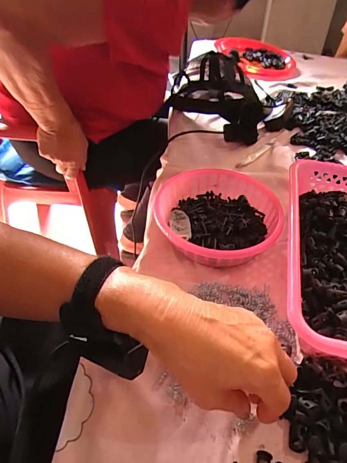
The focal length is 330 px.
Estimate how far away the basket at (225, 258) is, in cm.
45.5
